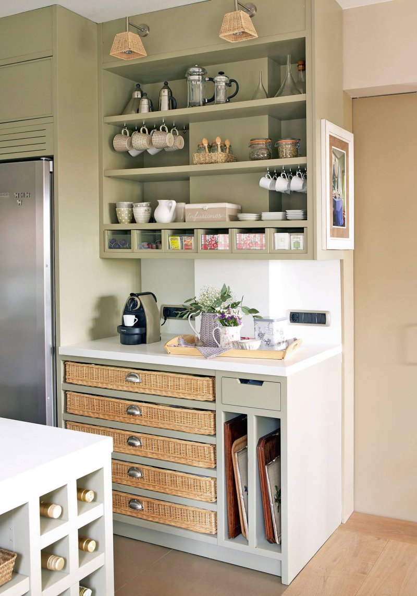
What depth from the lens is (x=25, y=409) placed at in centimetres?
309

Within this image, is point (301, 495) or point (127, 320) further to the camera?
point (127, 320)

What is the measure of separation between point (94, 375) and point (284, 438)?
1.04m

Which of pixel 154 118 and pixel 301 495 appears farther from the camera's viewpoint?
pixel 154 118

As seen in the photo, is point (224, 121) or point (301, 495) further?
point (224, 121)

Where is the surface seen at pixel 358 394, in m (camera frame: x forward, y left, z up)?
(3.23, -0.81, -0.52)

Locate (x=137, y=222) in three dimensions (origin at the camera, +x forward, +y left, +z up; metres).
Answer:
(3.28, 0.39, 0.41)

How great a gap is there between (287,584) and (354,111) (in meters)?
2.33

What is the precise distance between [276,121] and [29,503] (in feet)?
7.41

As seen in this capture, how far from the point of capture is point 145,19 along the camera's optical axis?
3096 millimetres

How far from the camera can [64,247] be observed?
305 centimetres

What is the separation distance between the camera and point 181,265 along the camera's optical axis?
3510 millimetres

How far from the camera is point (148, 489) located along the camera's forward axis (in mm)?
2840

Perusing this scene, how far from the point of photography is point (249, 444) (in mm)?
2576

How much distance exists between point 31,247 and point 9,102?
0.80 meters

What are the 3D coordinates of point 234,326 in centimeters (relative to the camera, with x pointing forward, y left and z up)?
(279, -12, -13)

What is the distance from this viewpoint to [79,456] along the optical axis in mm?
1719

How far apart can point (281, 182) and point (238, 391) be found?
1030 millimetres

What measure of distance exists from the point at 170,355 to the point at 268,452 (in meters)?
0.63

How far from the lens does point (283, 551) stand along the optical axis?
2516 millimetres

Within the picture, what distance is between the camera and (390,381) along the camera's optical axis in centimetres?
316
